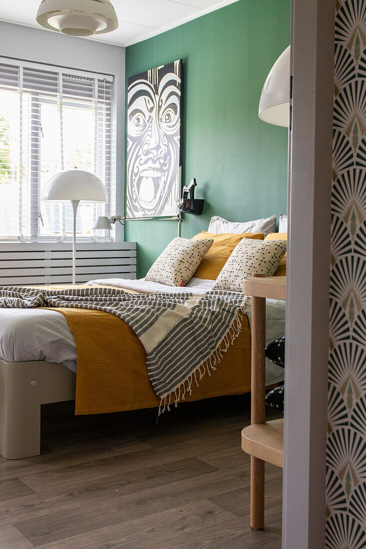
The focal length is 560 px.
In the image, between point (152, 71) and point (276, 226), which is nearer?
point (276, 226)

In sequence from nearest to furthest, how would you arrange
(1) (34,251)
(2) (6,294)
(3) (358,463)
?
(3) (358,463) < (2) (6,294) < (1) (34,251)

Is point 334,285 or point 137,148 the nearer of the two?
point 334,285

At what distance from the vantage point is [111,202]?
5.76m

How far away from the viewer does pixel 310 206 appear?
108 cm

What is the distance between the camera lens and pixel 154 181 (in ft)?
17.3

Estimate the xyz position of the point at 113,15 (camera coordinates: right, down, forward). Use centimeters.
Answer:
(-37, -136, 296)

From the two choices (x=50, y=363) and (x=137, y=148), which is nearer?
(x=50, y=363)

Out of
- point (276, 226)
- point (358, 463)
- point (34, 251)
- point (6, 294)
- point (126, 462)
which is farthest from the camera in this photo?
point (34, 251)

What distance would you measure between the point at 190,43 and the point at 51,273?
2383 mm

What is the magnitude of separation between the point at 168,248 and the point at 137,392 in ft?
5.82

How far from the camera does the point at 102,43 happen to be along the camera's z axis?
18.0 feet

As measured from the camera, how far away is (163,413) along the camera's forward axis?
2.88 metres

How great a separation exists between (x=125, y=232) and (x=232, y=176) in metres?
1.75

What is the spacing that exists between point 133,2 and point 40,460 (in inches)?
144

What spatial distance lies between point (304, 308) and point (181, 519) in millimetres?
997

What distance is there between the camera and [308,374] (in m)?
1.09

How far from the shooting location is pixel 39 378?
2.29 metres

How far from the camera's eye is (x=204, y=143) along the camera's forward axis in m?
4.72

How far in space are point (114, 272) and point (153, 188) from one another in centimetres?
94

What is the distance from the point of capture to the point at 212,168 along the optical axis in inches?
182

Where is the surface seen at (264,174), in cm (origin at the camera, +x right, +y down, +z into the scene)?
(60, -73, 412)

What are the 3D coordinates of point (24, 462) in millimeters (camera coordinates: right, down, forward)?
(-627, 743, 2225)
